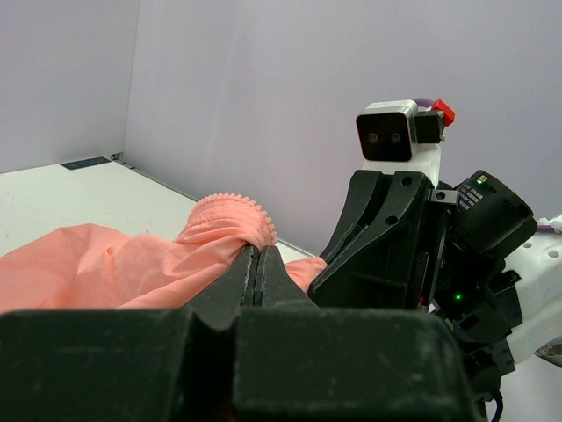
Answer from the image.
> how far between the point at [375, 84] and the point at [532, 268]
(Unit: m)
0.408 m
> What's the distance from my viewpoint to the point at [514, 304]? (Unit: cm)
31.6 cm
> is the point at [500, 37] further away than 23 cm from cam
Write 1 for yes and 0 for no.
1
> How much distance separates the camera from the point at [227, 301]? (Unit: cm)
8.6 cm
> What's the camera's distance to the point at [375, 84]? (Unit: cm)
60.4 cm
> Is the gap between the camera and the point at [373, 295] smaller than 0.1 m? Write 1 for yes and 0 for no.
0
